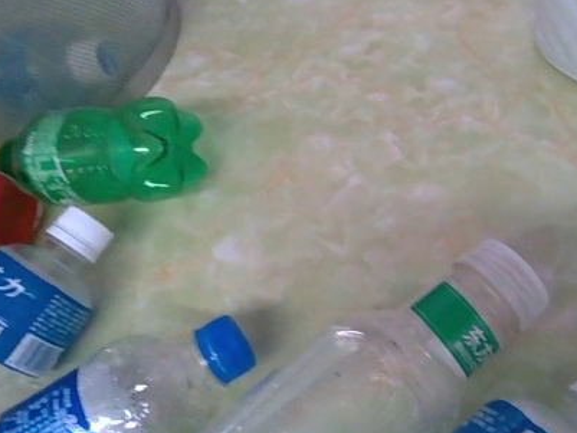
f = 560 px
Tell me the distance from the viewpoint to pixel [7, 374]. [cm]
29.8cm.

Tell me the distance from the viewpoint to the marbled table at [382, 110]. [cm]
35.0cm.

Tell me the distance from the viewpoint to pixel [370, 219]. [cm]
31.2cm.

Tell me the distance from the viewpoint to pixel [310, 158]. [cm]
35.0cm.

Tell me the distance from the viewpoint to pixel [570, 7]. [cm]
27.5cm.

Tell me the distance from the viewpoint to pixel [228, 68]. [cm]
42.2cm.

